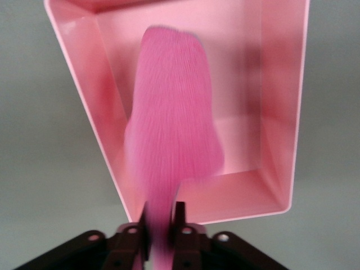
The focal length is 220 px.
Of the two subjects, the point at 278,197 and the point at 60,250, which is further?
the point at 278,197

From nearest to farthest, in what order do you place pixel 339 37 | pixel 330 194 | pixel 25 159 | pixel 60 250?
pixel 60 250, pixel 339 37, pixel 25 159, pixel 330 194

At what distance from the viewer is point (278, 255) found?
0.523 meters

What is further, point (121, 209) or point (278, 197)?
point (121, 209)

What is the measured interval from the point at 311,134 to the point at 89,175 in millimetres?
402

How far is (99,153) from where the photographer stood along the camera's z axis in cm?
38.3

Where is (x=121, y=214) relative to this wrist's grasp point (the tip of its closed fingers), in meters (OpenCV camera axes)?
(-0.113, 0.102, 0.285)

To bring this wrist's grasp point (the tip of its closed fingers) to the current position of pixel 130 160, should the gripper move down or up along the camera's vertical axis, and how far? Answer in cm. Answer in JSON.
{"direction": "up", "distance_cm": 4.1}

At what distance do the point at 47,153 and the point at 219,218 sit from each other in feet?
1.020

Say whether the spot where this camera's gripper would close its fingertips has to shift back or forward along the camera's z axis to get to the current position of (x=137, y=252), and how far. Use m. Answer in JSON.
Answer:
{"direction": "back", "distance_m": 0.067}

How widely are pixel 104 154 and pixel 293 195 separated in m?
0.374

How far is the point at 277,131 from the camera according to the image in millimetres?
313

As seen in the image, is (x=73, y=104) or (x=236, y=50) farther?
(x=73, y=104)

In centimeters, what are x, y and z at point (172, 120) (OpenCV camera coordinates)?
(-0.7, -1.2, 17.0)

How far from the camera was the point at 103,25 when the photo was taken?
29.0 cm

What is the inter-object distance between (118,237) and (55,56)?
293mm

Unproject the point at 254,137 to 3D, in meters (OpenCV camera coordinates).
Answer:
(0.126, 0.003, 0.374)

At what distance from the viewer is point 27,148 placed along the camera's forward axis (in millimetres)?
373

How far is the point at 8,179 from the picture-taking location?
1.320 ft

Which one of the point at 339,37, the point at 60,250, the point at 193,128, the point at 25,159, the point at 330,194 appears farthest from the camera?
the point at 330,194

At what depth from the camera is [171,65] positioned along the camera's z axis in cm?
18.9

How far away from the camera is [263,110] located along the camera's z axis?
34.4cm

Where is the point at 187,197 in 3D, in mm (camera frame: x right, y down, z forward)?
(12, 106, 374)

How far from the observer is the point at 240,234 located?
1.588 ft

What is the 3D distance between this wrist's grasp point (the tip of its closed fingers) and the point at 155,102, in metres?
0.087

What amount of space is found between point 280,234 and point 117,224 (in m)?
0.362

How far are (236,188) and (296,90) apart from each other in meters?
0.193
